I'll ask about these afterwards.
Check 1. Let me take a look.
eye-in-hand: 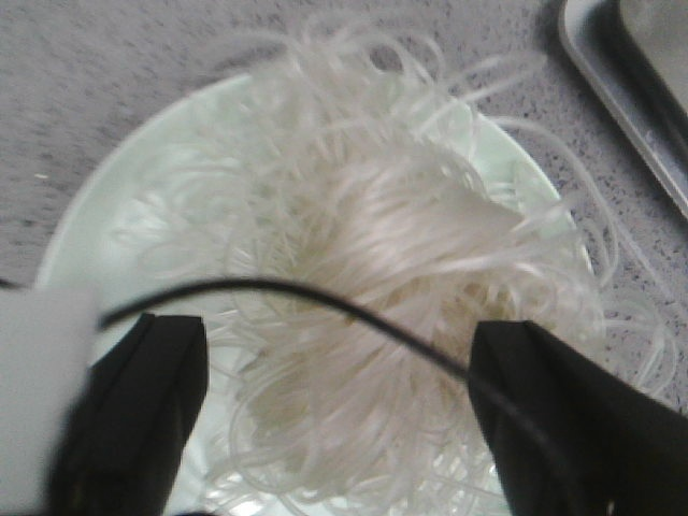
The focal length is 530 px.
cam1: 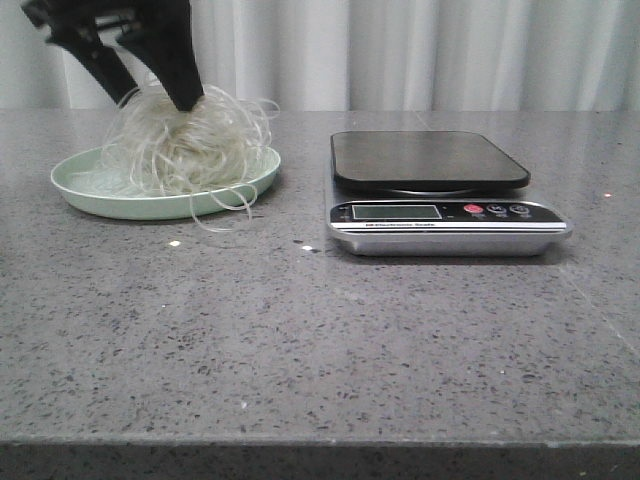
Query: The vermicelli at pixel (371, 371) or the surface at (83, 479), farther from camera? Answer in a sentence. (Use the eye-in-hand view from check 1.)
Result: Between the vermicelli at pixel (371, 371) and the surface at (83, 479), the one lying at greater depth is the vermicelli at pixel (371, 371).
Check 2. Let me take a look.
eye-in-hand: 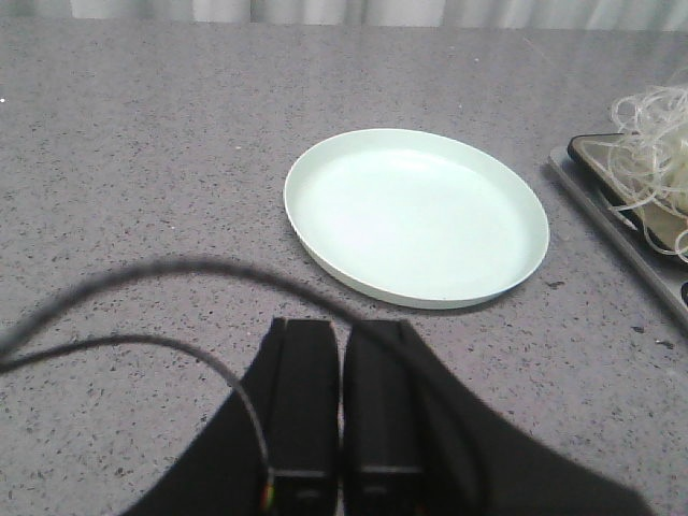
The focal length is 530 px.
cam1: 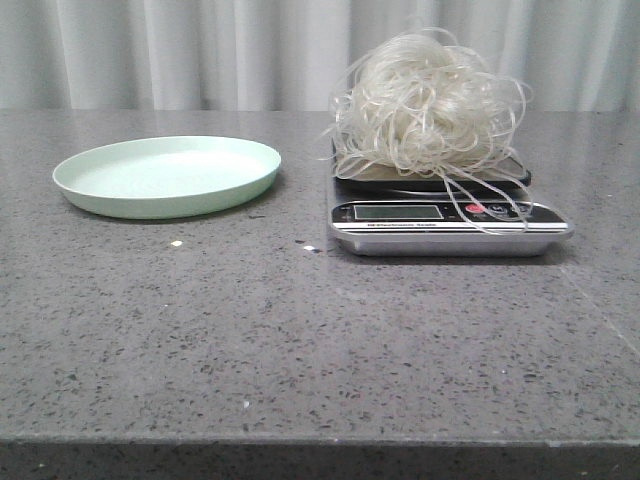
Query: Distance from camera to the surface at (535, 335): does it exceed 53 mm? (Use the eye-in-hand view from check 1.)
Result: yes
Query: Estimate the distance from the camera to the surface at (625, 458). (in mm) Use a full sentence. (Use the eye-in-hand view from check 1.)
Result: The distance from the camera to the surface at (625, 458) comes out to 70 mm.
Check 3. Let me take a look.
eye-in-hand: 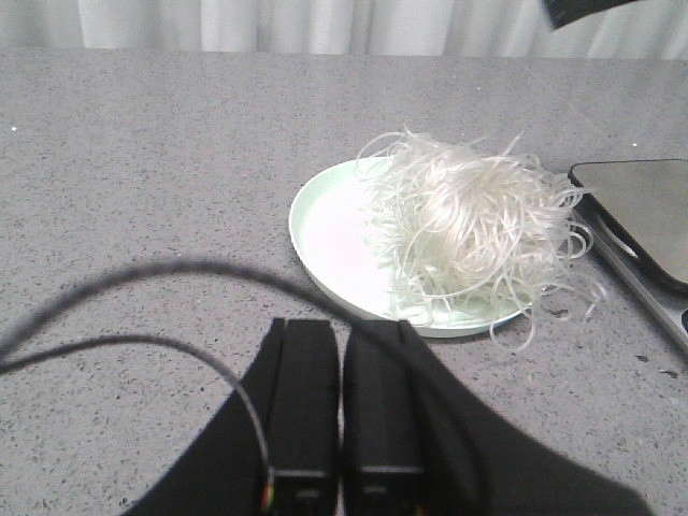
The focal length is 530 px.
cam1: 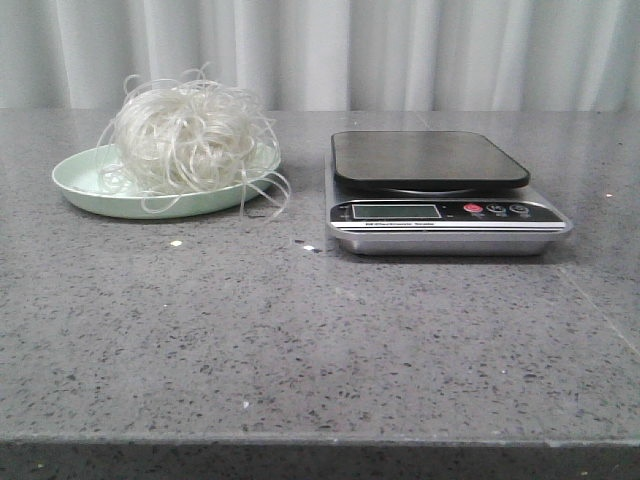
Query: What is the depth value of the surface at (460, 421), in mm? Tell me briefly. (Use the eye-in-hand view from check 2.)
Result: The surface at (460, 421) sits 78 mm from the camera.
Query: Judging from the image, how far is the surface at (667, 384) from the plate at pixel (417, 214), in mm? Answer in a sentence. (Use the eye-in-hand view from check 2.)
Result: The surface at (667, 384) and the plate at pixel (417, 214) are 183 mm apart.
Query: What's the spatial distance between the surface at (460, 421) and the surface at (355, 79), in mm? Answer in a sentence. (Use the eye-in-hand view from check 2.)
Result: The surface at (460, 421) and the surface at (355, 79) are 502 mm apart.
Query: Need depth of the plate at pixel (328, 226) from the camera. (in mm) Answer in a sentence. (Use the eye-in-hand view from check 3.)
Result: The plate at pixel (328, 226) has a depth from the camera of 391 mm.
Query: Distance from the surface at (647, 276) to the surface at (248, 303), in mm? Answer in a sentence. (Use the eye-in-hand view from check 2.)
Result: The Euclidean distance from the surface at (248, 303) to the surface at (647, 276) measures 254 mm.
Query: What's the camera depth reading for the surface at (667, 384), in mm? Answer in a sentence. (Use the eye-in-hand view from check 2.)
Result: Seen from the camera, the surface at (667, 384) lies at a depth of 300 mm.
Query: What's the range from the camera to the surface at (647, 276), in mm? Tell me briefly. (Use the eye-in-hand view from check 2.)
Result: The depth at the surface at (647, 276) is 343 mm.
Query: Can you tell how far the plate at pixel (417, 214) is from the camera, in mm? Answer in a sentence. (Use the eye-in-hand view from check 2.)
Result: In camera coordinates, the plate at pixel (417, 214) has a depth of 384 mm.
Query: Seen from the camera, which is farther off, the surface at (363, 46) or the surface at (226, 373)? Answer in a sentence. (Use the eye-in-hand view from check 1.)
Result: Of the surface at (363, 46) and the surface at (226, 373), the one farther from the camera is the surface at (363, 46).
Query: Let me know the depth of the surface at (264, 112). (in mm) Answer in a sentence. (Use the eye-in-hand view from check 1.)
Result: The camera is separated from the surface at (264, 112) by 192 mm.
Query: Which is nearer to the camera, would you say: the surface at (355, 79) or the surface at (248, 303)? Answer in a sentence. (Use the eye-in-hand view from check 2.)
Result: Checking the surface at (355, 79) against the surface at (248, 303), the one with less depth is the surface at (248, 303).
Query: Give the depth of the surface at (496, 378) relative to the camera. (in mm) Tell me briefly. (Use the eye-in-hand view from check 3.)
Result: The depth at the surface at (496, 378) is 305 mm.
